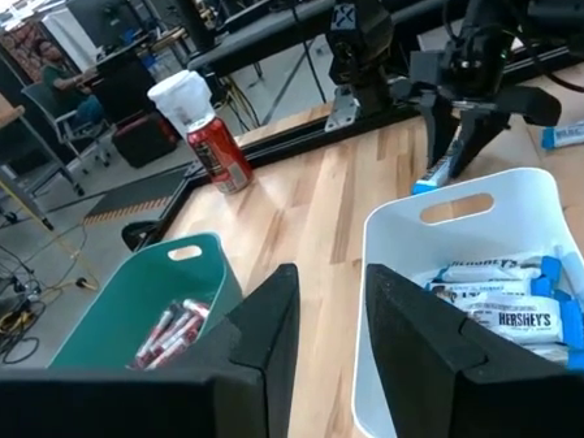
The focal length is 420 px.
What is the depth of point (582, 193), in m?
0.37
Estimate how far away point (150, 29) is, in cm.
447.8
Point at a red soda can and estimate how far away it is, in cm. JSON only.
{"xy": [211, 141], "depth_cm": 64.4}
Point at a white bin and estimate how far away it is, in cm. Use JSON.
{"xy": [520, 228], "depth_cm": 32.6}
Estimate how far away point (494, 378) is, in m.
0.05
